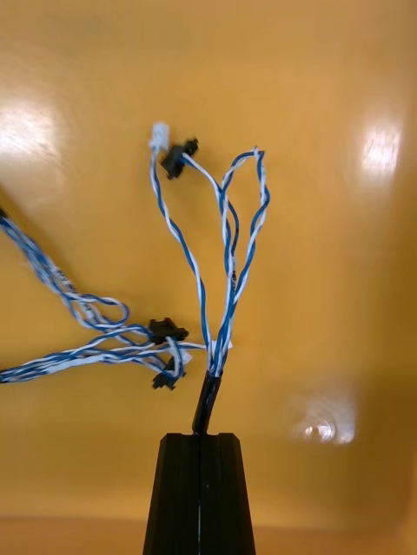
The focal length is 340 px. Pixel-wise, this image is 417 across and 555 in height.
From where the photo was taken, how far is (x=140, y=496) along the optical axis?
157 mm

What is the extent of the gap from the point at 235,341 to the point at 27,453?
0.352ft

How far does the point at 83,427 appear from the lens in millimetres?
147

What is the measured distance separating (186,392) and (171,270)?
0.05 m

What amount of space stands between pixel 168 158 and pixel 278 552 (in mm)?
174

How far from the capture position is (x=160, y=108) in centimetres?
11.5

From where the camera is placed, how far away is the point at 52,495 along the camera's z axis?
15.7 centimetres

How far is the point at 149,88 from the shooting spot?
0.11m

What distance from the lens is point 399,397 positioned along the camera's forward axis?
0.14 metres

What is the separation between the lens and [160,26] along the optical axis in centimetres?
10.9

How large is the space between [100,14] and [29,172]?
0.184 feet

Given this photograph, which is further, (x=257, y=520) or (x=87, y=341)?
(x=257, y=520)

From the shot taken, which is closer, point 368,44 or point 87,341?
point 368,44

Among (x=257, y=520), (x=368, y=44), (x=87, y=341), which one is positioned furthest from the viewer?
(x=257, y=520)

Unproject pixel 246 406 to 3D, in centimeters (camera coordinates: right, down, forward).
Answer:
(1.9, 5.4, 14.3)

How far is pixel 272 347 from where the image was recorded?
0.445ft

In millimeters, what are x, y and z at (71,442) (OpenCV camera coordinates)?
(-57, 73, 149)

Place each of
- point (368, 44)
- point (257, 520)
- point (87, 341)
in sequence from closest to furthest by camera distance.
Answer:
point (368, 44) < point (87, 341) < point (257, 520)

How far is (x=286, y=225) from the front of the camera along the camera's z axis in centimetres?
12.4

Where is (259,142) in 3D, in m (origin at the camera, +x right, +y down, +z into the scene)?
(0.020, -0.046, 0.117)

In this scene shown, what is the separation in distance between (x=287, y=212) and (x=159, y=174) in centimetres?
4.8

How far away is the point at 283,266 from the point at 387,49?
78 mm

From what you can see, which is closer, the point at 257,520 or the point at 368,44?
the point at 368,44
